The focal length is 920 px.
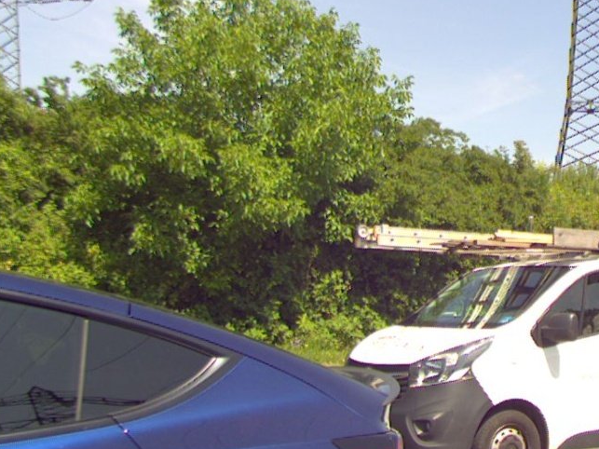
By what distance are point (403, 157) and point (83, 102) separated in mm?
7626

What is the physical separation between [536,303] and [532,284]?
1826 millimetres

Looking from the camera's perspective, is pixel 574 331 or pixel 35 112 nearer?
pixel 574 331

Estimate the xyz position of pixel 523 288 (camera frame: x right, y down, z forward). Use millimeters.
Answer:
(2135, 577, 8601)

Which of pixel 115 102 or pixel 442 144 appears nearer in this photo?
pixel 115 102

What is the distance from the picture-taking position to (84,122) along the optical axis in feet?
75.3

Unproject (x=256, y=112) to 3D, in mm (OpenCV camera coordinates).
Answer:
(-823, -2291, 20548)

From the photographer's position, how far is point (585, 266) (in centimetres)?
772

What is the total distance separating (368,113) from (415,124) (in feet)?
8.97

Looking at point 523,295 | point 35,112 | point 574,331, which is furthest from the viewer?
point 35,112

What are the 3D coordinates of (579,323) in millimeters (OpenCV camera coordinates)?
(2390, 806, 7593)

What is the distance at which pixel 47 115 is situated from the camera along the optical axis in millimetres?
24237

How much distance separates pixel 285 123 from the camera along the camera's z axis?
66.6ft

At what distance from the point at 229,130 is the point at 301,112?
2.22 metres

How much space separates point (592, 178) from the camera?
35135 millimetres

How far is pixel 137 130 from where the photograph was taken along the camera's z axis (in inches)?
771

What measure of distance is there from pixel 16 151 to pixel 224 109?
5.64 meters

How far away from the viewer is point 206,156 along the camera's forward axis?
1878cm

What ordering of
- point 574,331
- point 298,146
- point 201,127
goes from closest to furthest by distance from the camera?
point 574,331, point 298,146, point 201,127

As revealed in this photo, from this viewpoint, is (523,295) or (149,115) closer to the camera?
(523,295)

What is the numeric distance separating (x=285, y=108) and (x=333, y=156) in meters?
2.14

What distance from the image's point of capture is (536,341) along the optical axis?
7363mm

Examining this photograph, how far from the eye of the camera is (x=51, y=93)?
2265 cm
